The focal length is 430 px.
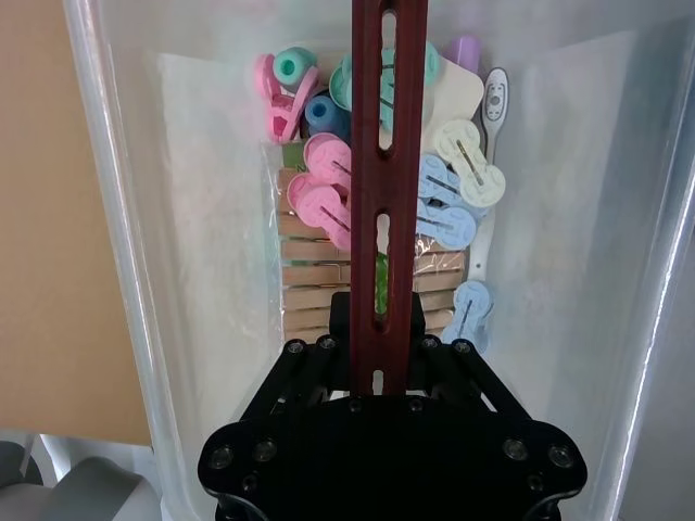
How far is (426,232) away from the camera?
251 millimetres

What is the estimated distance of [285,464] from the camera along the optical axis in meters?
0.106

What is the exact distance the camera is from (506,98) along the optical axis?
0.819ft

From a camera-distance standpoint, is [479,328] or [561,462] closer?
[561,462]

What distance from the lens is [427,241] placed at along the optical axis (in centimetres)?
26.9

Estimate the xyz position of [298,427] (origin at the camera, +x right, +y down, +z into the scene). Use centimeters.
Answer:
(-1.3, 4.5, 11.6)

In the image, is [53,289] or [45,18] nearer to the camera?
[45,18]

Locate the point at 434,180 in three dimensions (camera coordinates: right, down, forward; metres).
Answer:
(0.052, -0.047, 0.246)

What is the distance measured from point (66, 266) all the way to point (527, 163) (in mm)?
409

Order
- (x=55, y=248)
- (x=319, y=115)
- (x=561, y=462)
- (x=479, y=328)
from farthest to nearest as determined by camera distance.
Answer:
1. (x=55, y=248)
2. (x=479, y=328)
3. (x=319, y=115)
4. (x=561, y=462)

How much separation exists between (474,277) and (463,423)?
18.6 centimetres

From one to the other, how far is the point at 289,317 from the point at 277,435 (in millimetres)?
159

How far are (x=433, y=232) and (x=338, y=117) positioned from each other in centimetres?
8.5

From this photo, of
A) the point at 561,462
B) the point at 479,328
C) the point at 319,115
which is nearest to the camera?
the point at 561,462

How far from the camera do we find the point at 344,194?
23.7 centimetres

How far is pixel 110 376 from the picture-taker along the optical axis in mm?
447

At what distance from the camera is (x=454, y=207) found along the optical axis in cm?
24.6

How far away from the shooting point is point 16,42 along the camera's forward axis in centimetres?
32.6

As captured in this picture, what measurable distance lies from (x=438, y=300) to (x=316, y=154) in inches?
5.14

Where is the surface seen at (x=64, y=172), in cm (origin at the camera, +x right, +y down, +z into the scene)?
(-24.2, -7.7, 36.5)

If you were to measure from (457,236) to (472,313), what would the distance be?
2.70 inches

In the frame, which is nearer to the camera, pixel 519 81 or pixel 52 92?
pixel 519 81

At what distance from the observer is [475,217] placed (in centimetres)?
25.0
